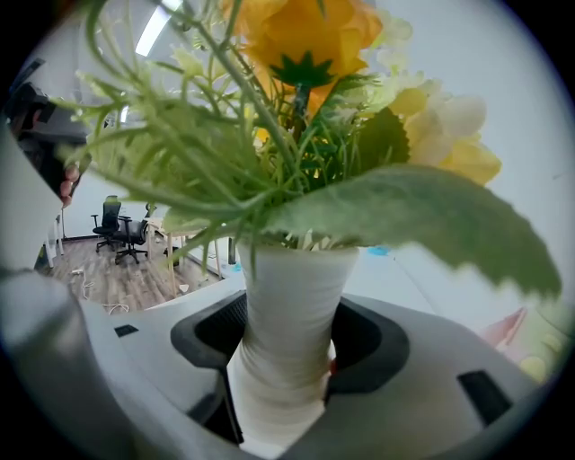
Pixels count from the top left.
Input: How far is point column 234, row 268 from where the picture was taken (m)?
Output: Depth: 1.790m.
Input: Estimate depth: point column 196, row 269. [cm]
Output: It's 169.2cm away.
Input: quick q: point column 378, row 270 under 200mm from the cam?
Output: No.
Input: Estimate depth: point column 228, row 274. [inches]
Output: Roughly 64.5in.
